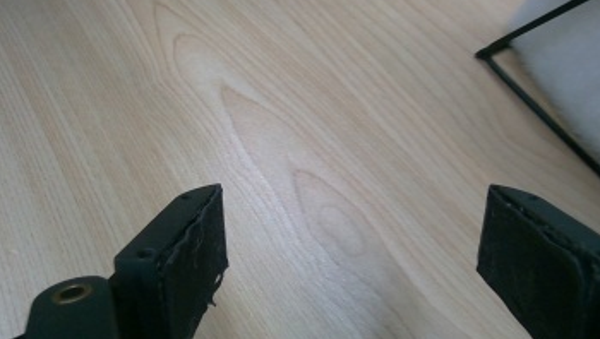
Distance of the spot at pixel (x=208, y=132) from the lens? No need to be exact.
Depth: 17cm.

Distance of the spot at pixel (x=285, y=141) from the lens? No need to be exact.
Depth: 17cm.

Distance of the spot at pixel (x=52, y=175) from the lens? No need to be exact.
Depth: 16cm.

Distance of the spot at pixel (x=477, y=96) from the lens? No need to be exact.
Depth: 18cm.

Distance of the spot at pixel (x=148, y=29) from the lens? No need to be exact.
Depth: 20cm.

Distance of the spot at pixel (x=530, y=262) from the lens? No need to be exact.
Depth: 7cm.

